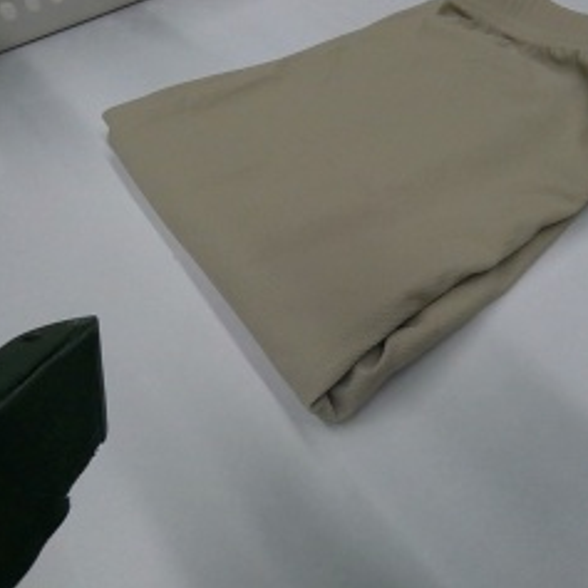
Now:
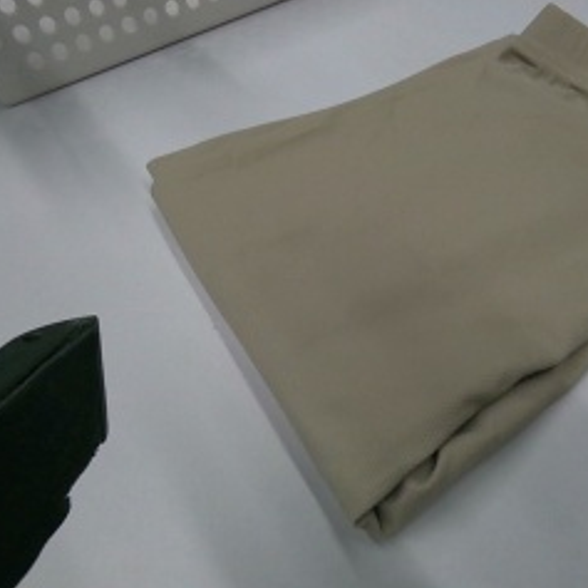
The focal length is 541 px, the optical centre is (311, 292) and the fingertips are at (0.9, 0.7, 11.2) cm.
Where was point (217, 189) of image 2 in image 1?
[172, 134]
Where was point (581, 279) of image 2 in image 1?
[512, 197]
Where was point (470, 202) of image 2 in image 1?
[411, 136]
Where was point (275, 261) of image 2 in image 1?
[230, 192]
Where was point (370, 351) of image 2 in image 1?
[321, 262]
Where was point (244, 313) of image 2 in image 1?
[202, 239]
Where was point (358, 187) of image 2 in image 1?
[307, 127]
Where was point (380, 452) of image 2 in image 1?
[331, 343]
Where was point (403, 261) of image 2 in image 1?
[349, 188]
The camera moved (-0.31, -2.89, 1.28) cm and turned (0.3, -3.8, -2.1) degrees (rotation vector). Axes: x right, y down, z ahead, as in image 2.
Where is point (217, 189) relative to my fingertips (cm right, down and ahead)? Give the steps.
Match in image 1: (172, 134)
Lens distortion: small
Corrected for the turn = (172, 134) rotated by (-0.3, 3.8, 2.1) degrees = (216, 135)
Shift in y = 135 - 189 = -54 px
Pixels from centre = 135 - 292 = -157 px
Depth = (focal length * move down - pixels from centre * move ahead) / shift = (541 * (-2.89) - (-157) * 1.28) / (-54) = (-1563.49 - (-200.96)) / (-54) = -1362.53 / (-54) = 25.2 cm
Right of the camera = (x - centre x) * depth / focal length = (217 - 311) * 25.2 / 541 = -4.4 cm
Down from the camera = (y - centre y) * depth / focal length = (189 - 292) * 25.2 / 541 = -4.8 cm
From the fingertips = (right, down, depth) - fingertips = (-4.4, -4.8, 25.2) - (0.9, 0.7, 11.2) = (-5.3, -5.5, 14.0) cm
Between the fingers? no
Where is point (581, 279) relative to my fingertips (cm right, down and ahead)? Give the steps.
Match in image 1: (512, 197)
Lens distortion: small
Corrected for the turn = (512, 197) rotated by (-0.3, 3.8, 2.1) degrees = (557, 206)
Shift in y = 206 - 279 = -73 px
Pixels from centre = 206 - 292 = -86 px
Depth = (focal length * move down - pixels from centre * move ahead) / shift = (541 * (-2.89) - (-86) * 1.28) / (-73) = (-1563.49 - (-110.08)) / (-73) = -1453.41 / (-73) = 19.9 cm
Right of the camera = (x - centre x) * depth / focal length = (581 - 311) * 19.9 / 541 = 9.9 cm
Down from the camera = (y - centre y) * depth / focal length = (279 - 292) * 19.9 / 541 = -0.5 cm
From the fingertips = (right, down, depth) - fingertips = (9.9, -0.5, 19.9) - (0.9, 0.7, 11.2) = (9.0, -1.2, 8.7) cm
Between the fingers? no
